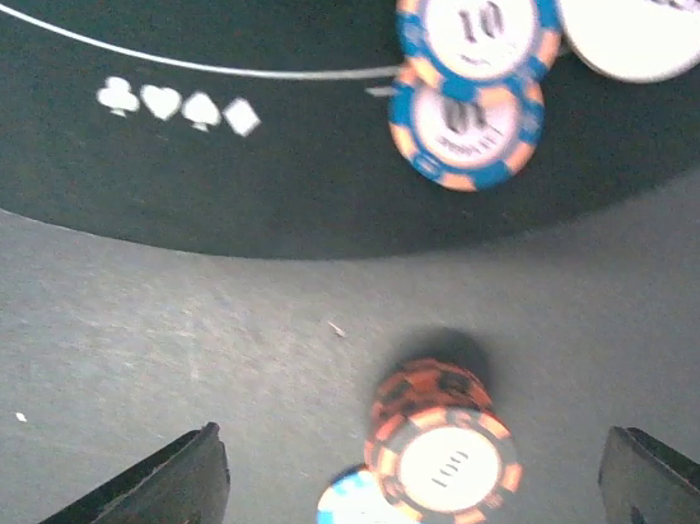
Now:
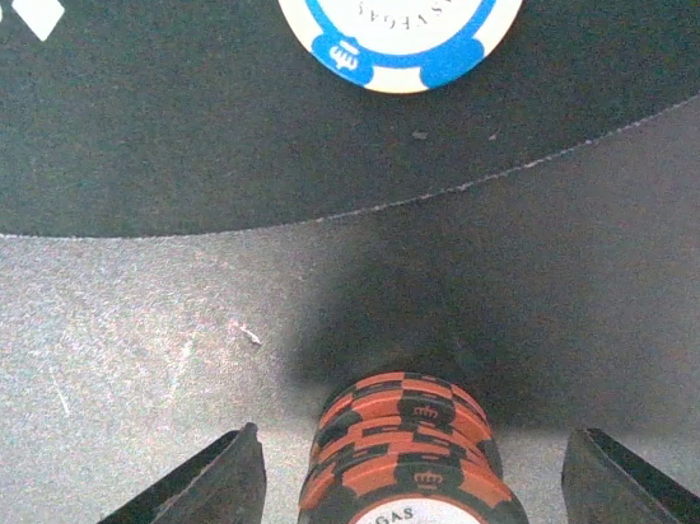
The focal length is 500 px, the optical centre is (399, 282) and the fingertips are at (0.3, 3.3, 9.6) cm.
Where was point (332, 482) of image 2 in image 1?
[401, 422]
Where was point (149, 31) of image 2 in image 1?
[309, 137]
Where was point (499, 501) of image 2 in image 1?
[503, 436]
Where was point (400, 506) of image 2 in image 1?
[443, 435]
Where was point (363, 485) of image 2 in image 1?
[423, 422]
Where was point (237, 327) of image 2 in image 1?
[329, 324]
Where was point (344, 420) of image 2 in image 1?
[401, 388]
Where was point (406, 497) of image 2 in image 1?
[448, 429]
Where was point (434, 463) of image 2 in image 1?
[466, 409]
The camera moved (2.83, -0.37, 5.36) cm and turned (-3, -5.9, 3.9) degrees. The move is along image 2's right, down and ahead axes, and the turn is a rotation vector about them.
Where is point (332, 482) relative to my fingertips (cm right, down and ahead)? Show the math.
In image 1: (401, 422)
Lens distortion: small
Corrected for the turn = (401, 422) rotated by (3, 5.9, -3.9) degrees = (461, 393)
Parallax in x = 461 - 332 = 129 px
Pixels from centre = 461 - 399 = 62 px
Depth = (focal length * move right - pixels from centre * move ahead) / parallax = (500 * 2.83 - 62 * 5.36) / 129 = (1415 - 332.32) / 129 = 1082.68 / 129 = 8.4 cm
Right of the camera = (x - centre x) * depth / focal length = (332 - 399) * 8.4 / 500 = -1.1 cm
Down from the camera = (y - centre y) * depth / focal length = (482 - 282) * 8.4 / 500 = 3.4 cm
From the fingertips = (right, down, depth) - fingertips = (-1.1, 3.4, 8.4) - (0.3, 3.3, 9.6) = (-1.4, 0.1, -1.2) cm
Between the fingers? yes
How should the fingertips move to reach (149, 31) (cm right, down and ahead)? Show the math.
In image 1: (309, 137)
Lens distortion: small
Corrected for the turn = (309, 137) rotated by (3, 5.9, -3.9) degrees = (350, 115)
Parallax in x = 350 - 149 = 201 px
Pixels from centre = 350 - 399 = -49 px
Depth = (focal length * move right - pixels from centre * move ahead) / parallax = (500 * 2.83 - (-49) * 5.36) / 201 = (1415 - (-262.64)) / 201 = 1677.64 / 201 = 8.3 cm
Right of the camera = (x - centre x) * depth / focal length = (149 - 399) * 8.3 / 500 = -4.2 cm
Down from the camera = (y - centre y) * depth / focal length = (31 - 282) * 8.3 / 500 = -4.2 cm
From the fingertips = (right, down, depth) - fingertips = (-4.2, -4.2, 8.3) - (0.3, 3.3, 9.6) = (-4.5, -7.5, -1.3) cm
Between the fingers? no
